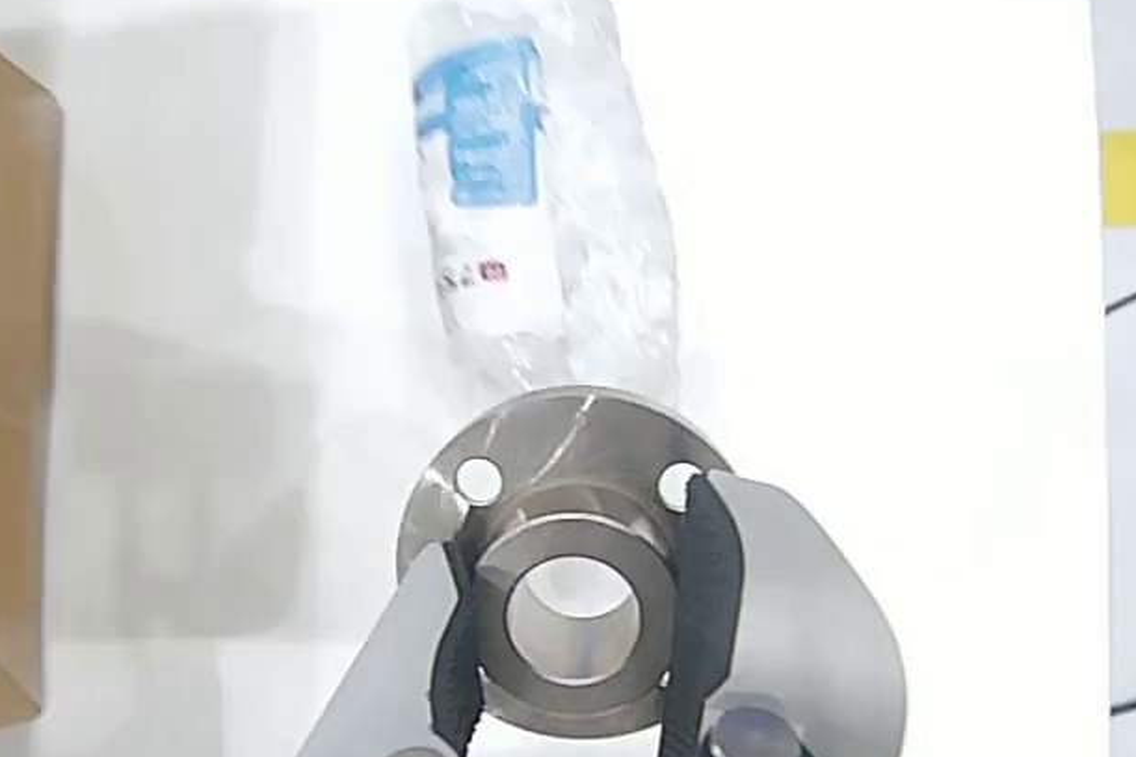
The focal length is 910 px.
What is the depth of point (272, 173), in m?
0.34
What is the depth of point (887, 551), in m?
0.31
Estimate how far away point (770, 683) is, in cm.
9.7
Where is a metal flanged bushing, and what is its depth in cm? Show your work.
Position in the image: (556, 490)
Opposite edges: (504, 719), (590, 388)
Apparent span = sqrt((590 - 504)^2 + (719 - 388)^2) = 342 px
Actual span ≈ 5.1 cm
Depth = focal length * actual span / apparent span = 910 * 5.1 / 342 = 13.6 cm
